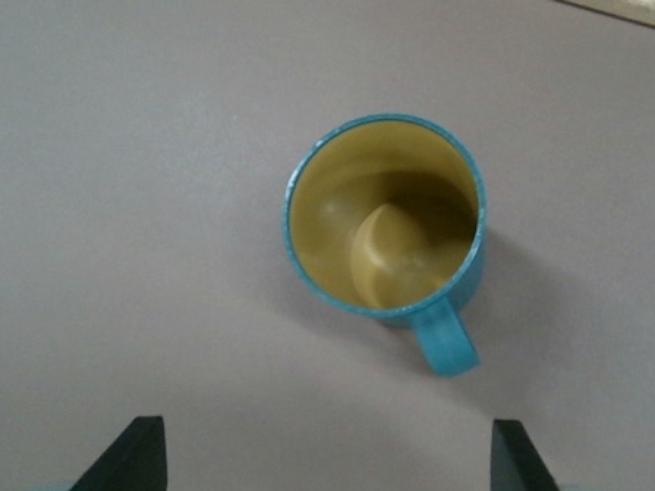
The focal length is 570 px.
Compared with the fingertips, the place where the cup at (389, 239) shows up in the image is higher.
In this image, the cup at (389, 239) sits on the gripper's right.
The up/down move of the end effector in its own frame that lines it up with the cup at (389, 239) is 47 millimetres up.
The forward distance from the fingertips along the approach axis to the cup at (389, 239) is 160 millimetres.
